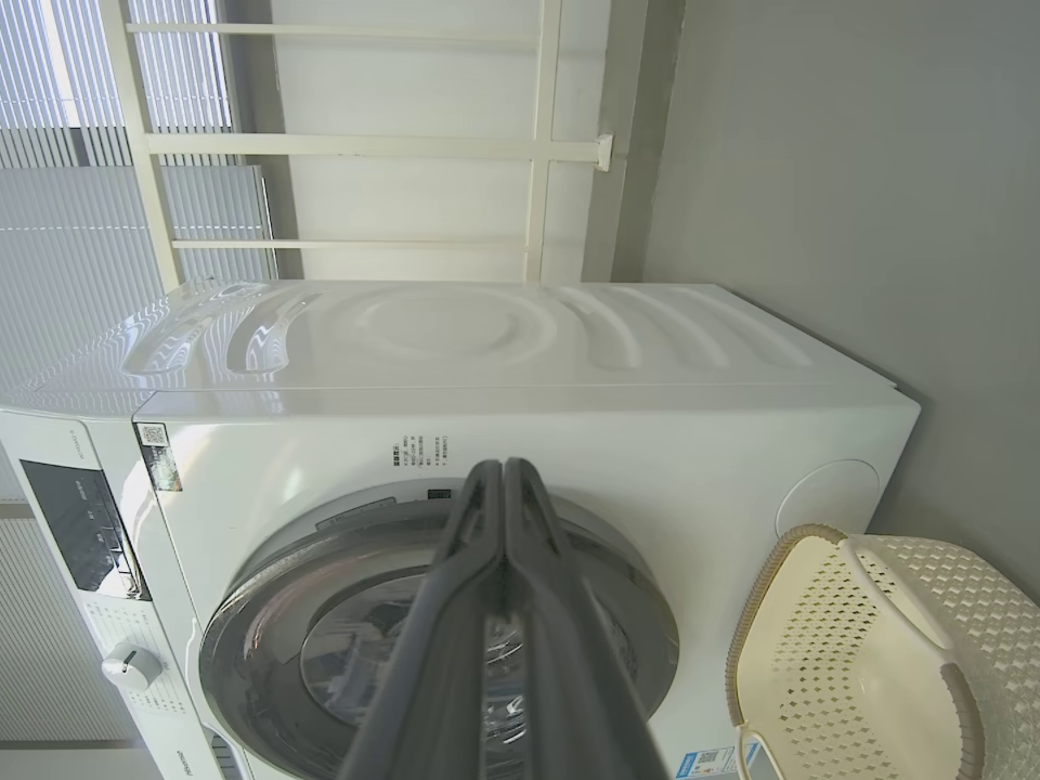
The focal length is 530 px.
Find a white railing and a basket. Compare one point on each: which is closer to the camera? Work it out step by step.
White railing: pixel (337, 142), depth ≈ 97.2 cm
Basket: pixel (1018, 628), depth ≈ 32.2 cm
Comparison: 32.2 < 97.2
Closer: basket
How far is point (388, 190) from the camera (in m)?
1.050
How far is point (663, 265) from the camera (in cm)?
95.3
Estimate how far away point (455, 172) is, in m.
1.043
